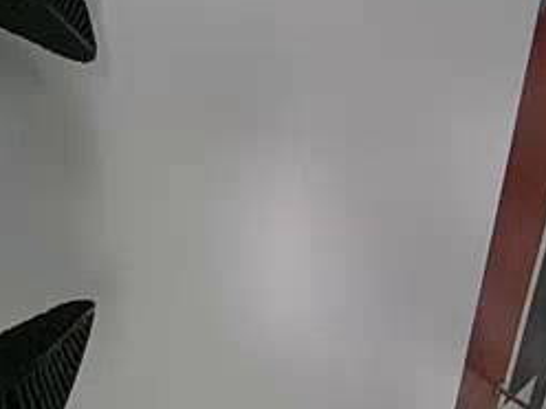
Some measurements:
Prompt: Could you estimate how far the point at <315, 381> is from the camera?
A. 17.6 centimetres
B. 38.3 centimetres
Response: B.

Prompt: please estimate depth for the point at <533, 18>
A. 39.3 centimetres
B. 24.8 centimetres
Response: A.

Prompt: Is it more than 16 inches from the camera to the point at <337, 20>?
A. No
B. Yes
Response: A.

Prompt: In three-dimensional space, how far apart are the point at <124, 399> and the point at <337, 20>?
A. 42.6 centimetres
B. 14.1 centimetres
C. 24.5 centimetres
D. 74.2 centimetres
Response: C.

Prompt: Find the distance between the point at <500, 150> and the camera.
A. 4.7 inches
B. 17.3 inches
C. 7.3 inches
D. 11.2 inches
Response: B.

